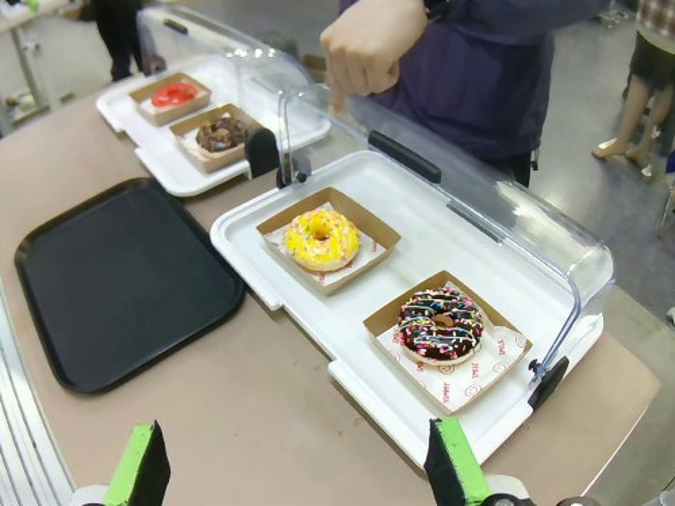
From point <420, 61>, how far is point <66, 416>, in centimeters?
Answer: Approximately 72.8 cm
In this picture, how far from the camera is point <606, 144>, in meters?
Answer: Approximately 2.368 m
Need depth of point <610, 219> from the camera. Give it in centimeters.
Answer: Approximately 201.5 cm
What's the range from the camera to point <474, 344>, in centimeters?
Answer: Approximately 49.2 cm
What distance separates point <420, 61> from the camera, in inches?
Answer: Approximately 30.0 in
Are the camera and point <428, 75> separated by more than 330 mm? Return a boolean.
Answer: True
